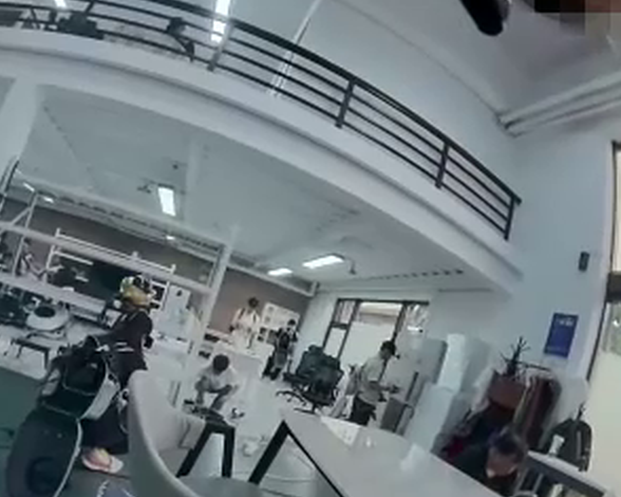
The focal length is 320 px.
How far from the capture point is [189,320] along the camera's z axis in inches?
105.12

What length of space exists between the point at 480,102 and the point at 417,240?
266.0 cm

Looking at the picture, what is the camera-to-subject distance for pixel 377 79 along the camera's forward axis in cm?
390.3

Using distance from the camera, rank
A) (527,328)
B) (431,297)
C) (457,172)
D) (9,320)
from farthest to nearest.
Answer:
(431,297) > (457,172) > (527,328) > (9,320)

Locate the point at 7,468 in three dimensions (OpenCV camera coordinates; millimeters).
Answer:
(-1219, 799, 707)

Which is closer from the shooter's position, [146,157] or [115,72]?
[115,72]

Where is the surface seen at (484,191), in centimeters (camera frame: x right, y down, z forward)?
(226.7, -82.7, 418.9)

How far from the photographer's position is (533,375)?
282.3 centimetres

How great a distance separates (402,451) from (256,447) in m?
1.721

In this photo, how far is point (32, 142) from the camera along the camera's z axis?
3852 mm

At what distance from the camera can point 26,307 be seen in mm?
2148

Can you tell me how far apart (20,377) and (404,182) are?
152.84 inches

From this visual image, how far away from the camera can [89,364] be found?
1.176m

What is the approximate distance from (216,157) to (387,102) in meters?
2.004

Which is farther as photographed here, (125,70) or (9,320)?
(125,70)

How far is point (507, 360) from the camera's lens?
301.1cm

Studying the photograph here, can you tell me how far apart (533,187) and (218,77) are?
4.114 m

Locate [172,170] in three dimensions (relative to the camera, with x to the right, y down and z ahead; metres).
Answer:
(-1.861, -1.163, 4.296)

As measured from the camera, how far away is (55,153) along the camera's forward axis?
4.162 metres

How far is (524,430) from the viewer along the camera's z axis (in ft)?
8.101

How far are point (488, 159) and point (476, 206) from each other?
0.884m

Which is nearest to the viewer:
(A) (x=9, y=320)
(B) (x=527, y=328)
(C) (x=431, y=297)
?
(A) (x=9, y=320)

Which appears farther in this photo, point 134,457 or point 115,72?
point 115,72
